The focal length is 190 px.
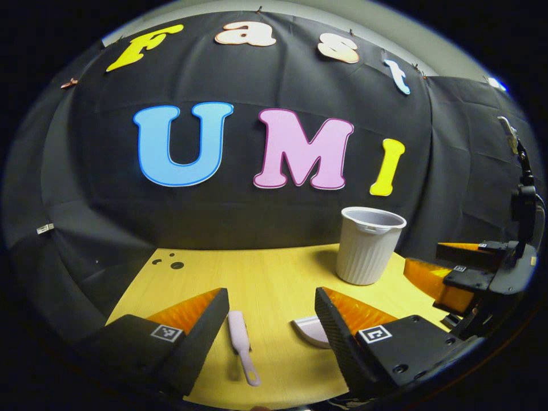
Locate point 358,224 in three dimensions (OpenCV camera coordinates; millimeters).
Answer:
(241, 59, 478)

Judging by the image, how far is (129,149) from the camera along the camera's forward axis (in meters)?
0.411

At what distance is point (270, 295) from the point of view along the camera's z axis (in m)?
0.489

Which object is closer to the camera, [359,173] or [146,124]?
[146,124]

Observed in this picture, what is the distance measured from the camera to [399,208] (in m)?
0.769

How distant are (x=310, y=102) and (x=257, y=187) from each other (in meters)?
0.368

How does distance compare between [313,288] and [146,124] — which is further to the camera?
[313,288]

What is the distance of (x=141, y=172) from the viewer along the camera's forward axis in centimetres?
46.9

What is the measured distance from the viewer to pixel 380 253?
1.546ft

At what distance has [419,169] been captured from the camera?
699 mm

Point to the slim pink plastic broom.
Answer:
(242, 346)

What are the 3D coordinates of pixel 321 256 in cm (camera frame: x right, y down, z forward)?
(20.8, 25.2, 74.7)

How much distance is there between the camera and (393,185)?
2.293 ft

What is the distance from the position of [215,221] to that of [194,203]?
0.108m

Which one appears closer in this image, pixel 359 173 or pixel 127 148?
pixel 127 148

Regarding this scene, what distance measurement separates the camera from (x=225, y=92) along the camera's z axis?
1.380 ft

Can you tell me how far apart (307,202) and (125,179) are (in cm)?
66.5

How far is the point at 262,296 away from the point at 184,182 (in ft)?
1.527
